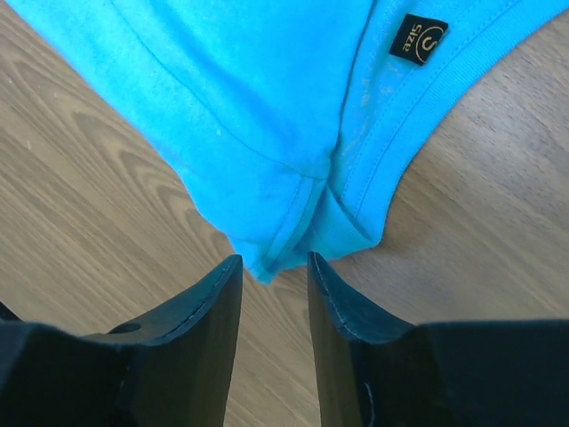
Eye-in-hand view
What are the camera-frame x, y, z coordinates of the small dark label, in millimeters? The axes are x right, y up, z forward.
49, 67, 130
